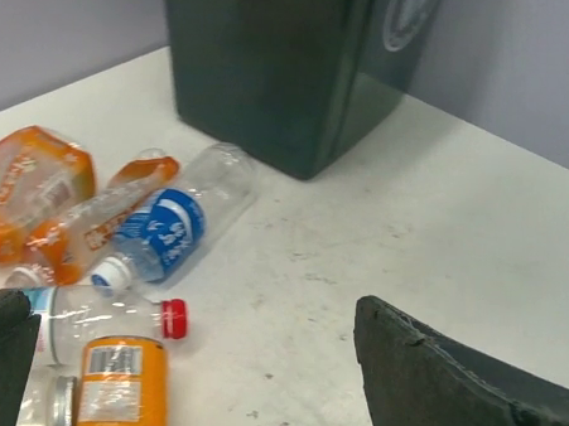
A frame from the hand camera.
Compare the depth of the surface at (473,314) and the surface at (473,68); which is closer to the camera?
the surface at (473,314)
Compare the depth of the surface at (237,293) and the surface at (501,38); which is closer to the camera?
the surface at (237,293)
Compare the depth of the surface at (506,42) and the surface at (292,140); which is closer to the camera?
the surface at (292,140)
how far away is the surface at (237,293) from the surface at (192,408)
4.9 in
